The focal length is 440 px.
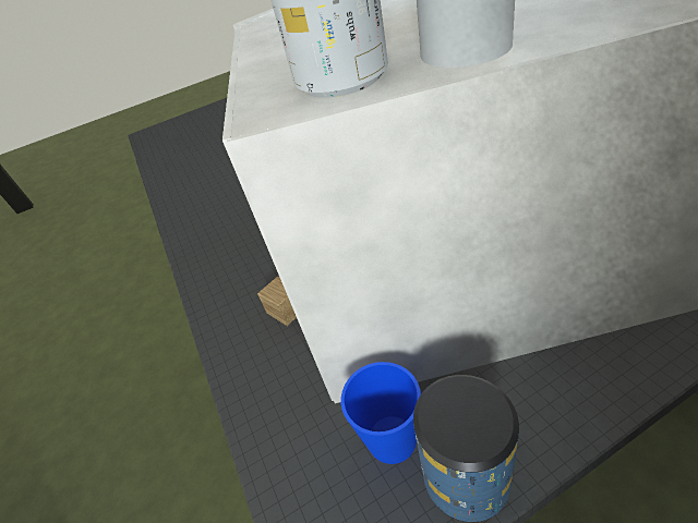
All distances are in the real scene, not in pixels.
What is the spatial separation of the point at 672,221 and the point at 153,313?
2.017 m

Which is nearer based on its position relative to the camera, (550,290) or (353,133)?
(353,133)

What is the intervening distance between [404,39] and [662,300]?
362mm

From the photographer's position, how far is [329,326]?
0.382 m

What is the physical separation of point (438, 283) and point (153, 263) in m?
2.200

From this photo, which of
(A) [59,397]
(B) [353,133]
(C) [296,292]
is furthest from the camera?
(A) [59,397]

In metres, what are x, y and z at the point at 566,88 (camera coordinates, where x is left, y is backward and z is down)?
(-0.137, -0.274, -0.109)

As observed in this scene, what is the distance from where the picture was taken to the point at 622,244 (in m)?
0.377

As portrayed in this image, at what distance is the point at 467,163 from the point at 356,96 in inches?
3.47

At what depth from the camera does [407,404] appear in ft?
1.344

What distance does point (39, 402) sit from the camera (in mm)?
1733

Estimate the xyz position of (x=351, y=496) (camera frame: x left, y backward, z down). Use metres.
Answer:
(-0.002, -0.393, 0.212)

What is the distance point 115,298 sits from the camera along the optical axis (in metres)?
2.126

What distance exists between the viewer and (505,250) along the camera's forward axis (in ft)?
1.174

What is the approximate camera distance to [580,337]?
46.0 centimetres

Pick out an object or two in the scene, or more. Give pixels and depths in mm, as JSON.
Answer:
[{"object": "block", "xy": [277, 302], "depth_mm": 533}, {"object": "cup", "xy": [383, 410], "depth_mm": 430}, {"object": "can", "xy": [467, 446], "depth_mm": 298}]

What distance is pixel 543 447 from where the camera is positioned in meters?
0.392
